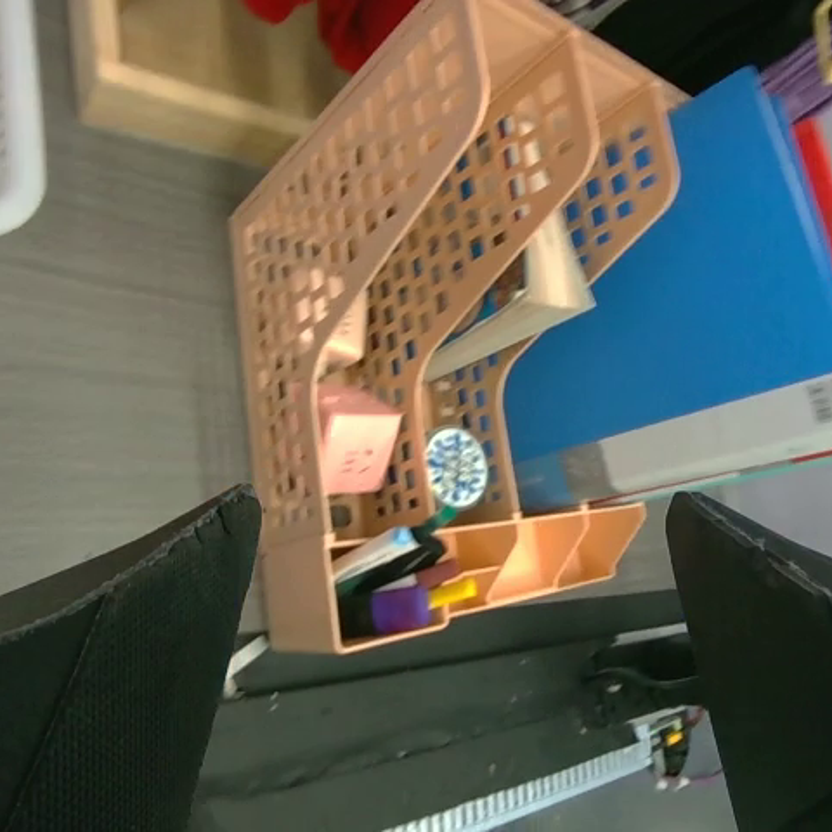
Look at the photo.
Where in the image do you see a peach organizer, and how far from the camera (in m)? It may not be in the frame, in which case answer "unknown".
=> (363, 208), 0.379 m
